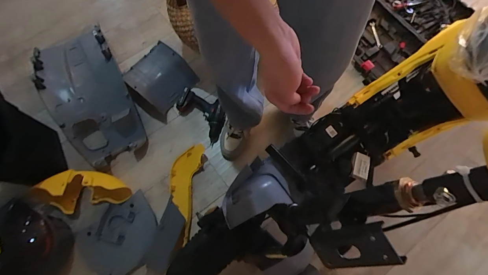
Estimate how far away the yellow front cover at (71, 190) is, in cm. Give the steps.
Endpoints: (36, 200), (121, 180)
Real size ≈ 32.5 cm
Size in the image = √((121 − 36)² + (200 − 180)²) = 87 px
Focal length ≈ 280 px
Depth = focal length × real size ÷ size in the image = 280 × 32.5 ÷ 87 = 104.6 cm
